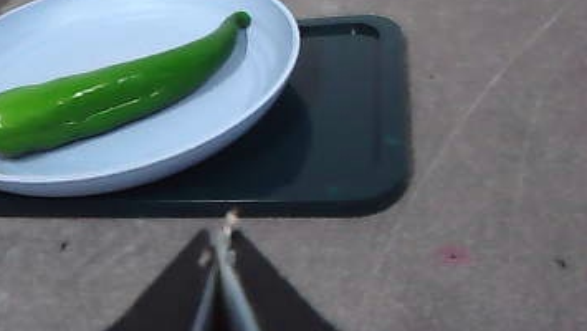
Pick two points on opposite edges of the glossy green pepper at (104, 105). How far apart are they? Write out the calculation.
Actual size ≈ 2.9 cm
Endpoints: (92, 71), (112, 127)
Apparent size = √((112 - 92)² + (127 - 71)²) = 59 px
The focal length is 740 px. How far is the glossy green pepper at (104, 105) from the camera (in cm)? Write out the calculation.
Depth = focal length · actual size / apparent size = 740 · 2.9 / 59 = 36.4 cm
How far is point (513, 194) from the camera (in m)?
0.30
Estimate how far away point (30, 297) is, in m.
0.29
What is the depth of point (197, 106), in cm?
37.8
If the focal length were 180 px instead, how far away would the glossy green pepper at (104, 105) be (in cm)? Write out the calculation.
Depth = focal length · actual size / apparent size = 180 · 2.9 / 59 = 8.8 cm
